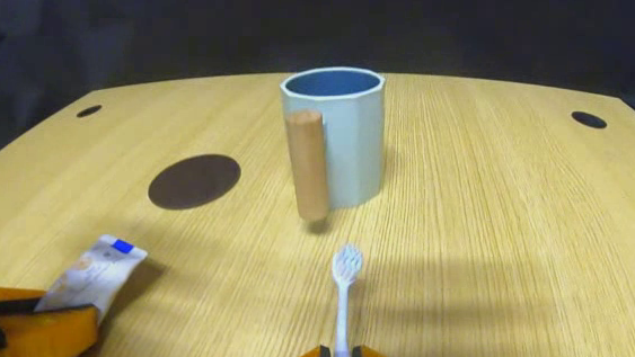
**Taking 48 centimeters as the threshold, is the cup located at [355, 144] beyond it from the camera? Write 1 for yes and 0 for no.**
0

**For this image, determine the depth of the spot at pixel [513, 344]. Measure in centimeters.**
15.9 centimeters

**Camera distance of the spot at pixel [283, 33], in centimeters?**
52.0 centimeters

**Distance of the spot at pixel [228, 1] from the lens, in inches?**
19.4 inches

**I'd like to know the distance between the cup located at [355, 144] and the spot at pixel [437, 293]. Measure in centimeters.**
12.2 centimeters

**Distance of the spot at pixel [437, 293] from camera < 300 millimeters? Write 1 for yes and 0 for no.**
1

